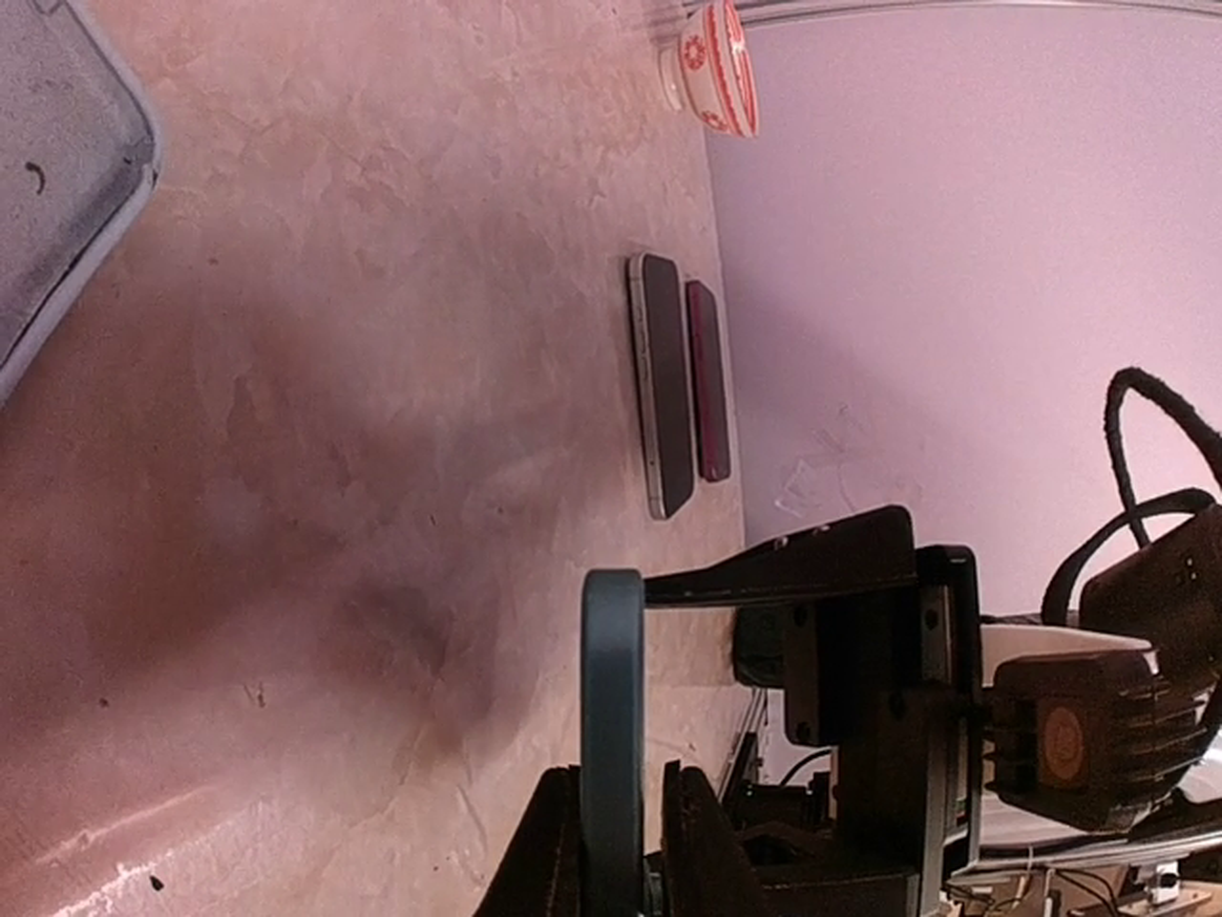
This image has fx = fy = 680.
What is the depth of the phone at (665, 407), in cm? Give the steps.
Physical size ≈ 14.6 cm
Edge pixels: (652, 255), (675, 512)
Size in the image = √((675 - 652)² + (512 - 255)²) = 258 px
Distance = focal length × physical size / size in the image = 680 × 14.6 / 258 = 38.5 cm
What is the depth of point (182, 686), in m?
0.102
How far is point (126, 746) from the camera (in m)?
0.088
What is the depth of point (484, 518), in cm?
20.8
